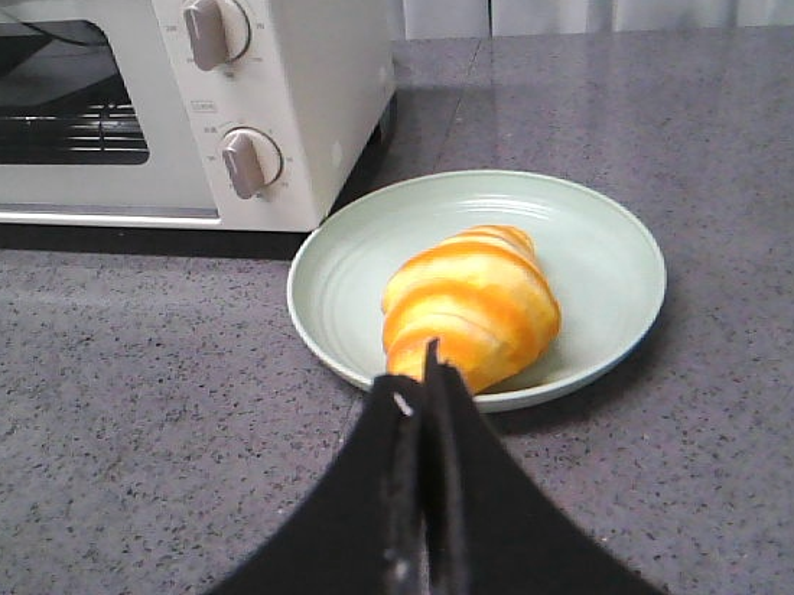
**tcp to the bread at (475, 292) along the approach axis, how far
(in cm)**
Around 17.6 cm forward.

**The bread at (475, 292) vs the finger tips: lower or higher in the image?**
The bread at (475, 292) is higher in the image.

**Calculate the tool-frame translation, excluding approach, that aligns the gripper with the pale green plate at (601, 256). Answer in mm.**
The alignment correction needed for the pale green plate at (601, 256) in the end effector's frame is 104 mm right and 81 mm down.

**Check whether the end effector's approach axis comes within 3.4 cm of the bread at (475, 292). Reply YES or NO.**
NO

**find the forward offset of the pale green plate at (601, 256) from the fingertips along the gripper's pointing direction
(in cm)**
The pale green plate at (601, 256) is 27.0 cm ahead.

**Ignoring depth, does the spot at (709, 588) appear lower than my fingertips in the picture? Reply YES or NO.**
YES.

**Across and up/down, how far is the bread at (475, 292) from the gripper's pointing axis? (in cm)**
To center the bread at (475, 292) on the tool axis, the gripper moves 2.5 cm right and 5.9 cm down.

